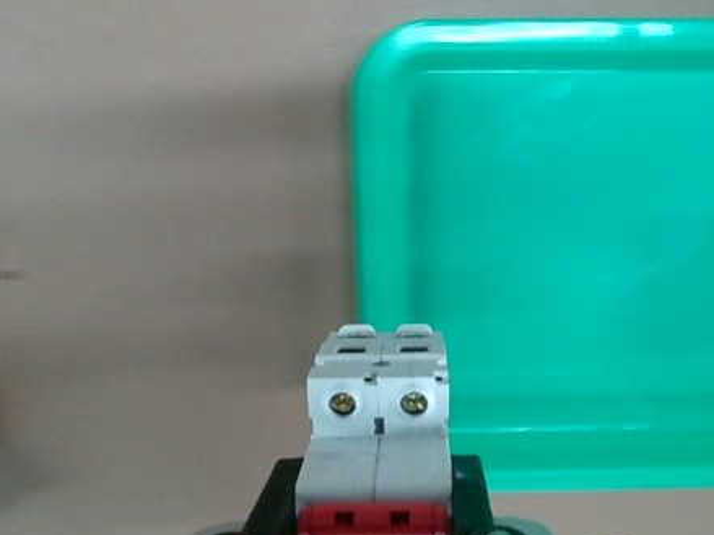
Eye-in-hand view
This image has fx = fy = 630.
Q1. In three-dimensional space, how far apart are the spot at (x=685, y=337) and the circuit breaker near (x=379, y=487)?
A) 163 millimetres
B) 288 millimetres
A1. B) 288 millimetres

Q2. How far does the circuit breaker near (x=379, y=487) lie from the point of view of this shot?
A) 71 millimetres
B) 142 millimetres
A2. B) 142 millimetres

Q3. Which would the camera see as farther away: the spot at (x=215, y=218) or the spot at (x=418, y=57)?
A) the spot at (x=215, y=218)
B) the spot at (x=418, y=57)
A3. A) the spot at (x=215, y=218)

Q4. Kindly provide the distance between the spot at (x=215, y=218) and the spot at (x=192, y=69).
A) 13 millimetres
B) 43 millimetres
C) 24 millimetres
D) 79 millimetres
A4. D) 79 millimetres

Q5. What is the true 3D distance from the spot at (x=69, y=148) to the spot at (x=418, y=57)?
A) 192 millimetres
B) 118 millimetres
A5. A) 192 millimetres

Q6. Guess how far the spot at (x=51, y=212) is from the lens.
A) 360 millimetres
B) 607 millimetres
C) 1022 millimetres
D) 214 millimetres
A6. A) 360 millimetres

